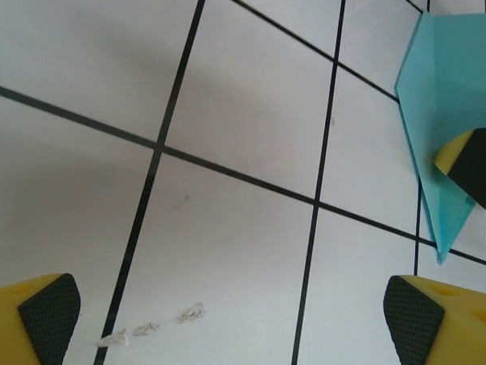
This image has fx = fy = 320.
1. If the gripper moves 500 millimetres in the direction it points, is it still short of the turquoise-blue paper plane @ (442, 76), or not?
Nope
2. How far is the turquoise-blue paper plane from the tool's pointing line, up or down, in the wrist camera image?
Up by 26 millimetres
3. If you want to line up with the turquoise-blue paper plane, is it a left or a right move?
Right
